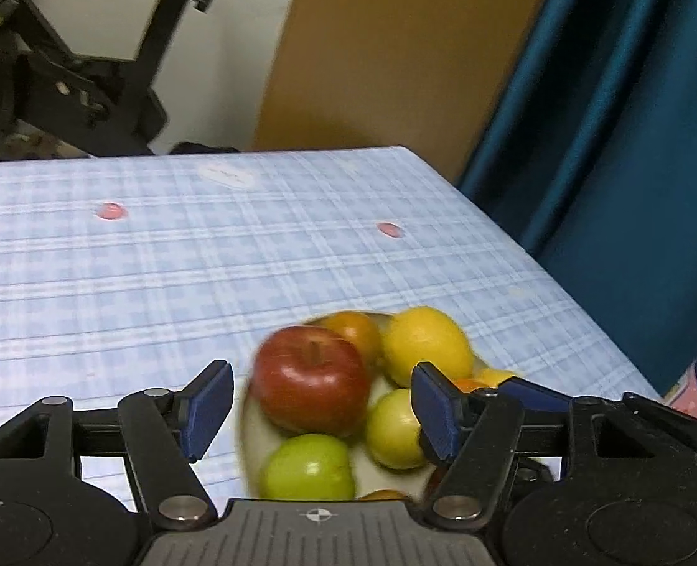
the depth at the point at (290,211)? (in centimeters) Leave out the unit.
44.0

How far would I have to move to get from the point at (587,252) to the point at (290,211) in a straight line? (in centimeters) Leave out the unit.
36.7

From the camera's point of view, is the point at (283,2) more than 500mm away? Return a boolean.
true

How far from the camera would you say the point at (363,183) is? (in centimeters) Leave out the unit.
52.9

